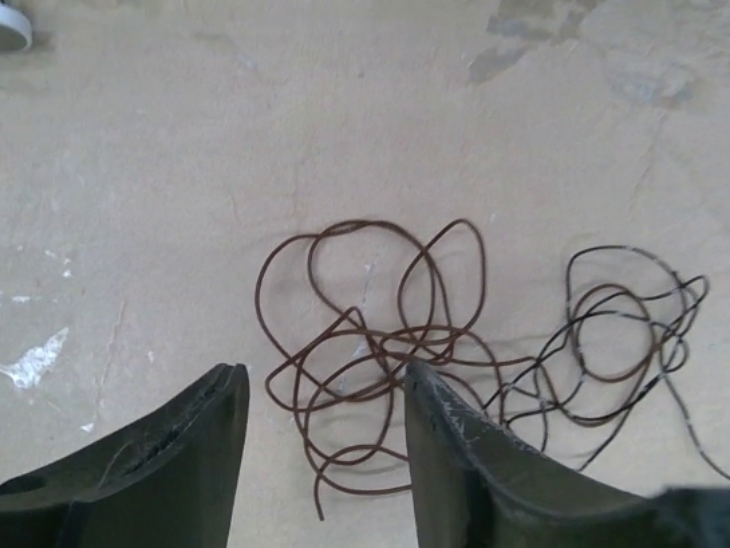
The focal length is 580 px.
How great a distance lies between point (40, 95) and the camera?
246 millimetres

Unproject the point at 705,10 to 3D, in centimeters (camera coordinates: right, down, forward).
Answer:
(17.8, -13.8, 30.3)

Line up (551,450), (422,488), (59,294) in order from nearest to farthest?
(422,488) < (59,294) < (551,450)

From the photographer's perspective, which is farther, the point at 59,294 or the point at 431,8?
the point at 431,8

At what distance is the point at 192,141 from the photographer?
25.4 centimetres

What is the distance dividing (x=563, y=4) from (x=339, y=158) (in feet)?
0.465

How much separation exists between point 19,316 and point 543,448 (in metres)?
0.233

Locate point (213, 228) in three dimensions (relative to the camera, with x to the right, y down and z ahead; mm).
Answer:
(-66, -20, 251)

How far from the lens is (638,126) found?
288mm

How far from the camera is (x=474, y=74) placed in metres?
0.279

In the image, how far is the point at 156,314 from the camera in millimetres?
242

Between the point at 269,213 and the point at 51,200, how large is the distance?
0.093 m

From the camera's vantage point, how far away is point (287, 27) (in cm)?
26.8

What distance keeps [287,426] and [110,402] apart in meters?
0.074

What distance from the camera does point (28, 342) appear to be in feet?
0.765

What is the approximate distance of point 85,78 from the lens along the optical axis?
0.250 metres

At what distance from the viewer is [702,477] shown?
0.885 ft

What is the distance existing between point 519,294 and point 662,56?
0.148 m

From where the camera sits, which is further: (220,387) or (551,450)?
(551,450)

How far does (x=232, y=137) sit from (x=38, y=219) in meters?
0.089

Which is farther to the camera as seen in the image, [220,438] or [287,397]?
[287,397]

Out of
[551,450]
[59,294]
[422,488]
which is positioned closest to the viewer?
[422,488]

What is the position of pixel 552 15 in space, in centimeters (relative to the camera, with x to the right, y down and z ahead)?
(9.4, -12.9, 28.9)
